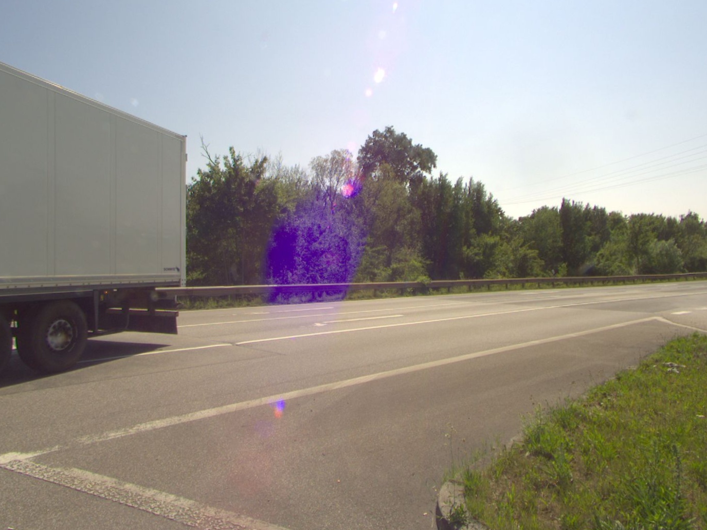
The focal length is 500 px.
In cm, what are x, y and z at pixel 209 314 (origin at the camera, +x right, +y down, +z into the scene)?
(-457, 153, 1568)

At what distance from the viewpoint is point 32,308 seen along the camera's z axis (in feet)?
23.1

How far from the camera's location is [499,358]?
8.64 m

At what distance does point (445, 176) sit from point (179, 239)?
46.1 meters

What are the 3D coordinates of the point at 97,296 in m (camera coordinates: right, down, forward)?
(-4.11, 0.49, 7.81)

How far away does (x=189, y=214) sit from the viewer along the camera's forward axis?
993 centimetres

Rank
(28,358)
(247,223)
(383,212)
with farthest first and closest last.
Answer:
(383,212) > (247,223) > (28,358)

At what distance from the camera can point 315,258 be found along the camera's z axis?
31543 mm

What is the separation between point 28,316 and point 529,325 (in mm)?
11624

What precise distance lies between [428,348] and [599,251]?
71093 millimetres

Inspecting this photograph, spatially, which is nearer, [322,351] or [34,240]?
[34,240]

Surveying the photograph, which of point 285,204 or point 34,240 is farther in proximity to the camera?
point 285,204

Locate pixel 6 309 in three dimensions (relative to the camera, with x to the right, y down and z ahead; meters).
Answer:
(-4.66, 0.57, 6.43)

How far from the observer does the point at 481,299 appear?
2421 cm

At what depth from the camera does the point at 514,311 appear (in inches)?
720

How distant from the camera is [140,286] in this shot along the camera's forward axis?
28.2ft

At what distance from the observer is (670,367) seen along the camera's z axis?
748 cm

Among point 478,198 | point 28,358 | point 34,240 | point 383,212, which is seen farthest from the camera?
point 478,198

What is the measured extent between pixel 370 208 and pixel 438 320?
38.0 metres

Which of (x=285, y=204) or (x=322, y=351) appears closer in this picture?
(x=322, y=351)

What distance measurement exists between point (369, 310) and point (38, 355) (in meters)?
12.2

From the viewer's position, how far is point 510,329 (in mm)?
12997

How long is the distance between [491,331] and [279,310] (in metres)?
7.88
